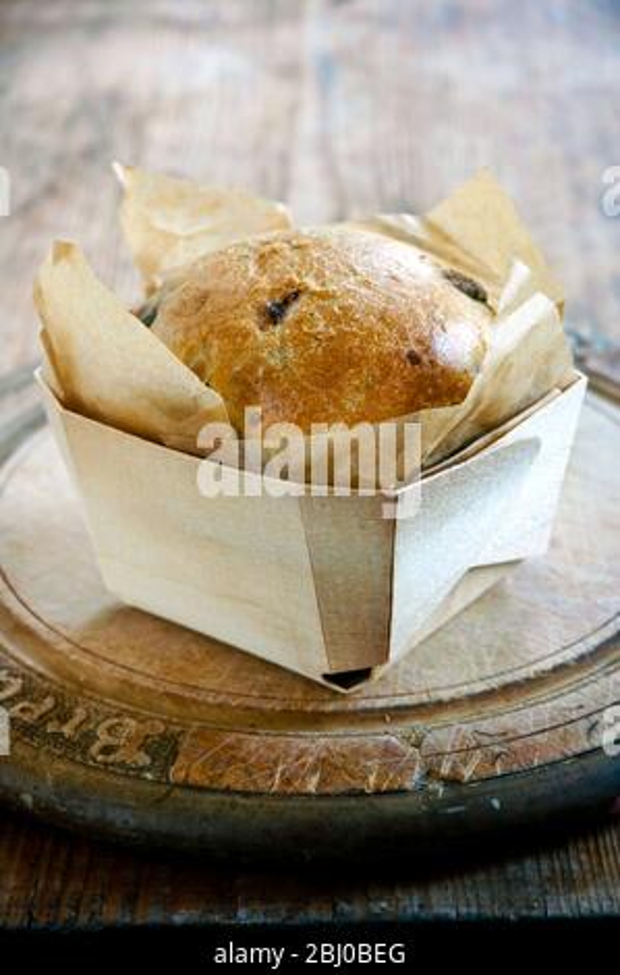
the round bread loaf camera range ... 61.3 centimetres
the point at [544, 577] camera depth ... 67.8 centimetres
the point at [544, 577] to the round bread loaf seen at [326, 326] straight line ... 13.0 centimetres
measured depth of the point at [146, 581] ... 65.0 centimetres
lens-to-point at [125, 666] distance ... 63.6 centimetres
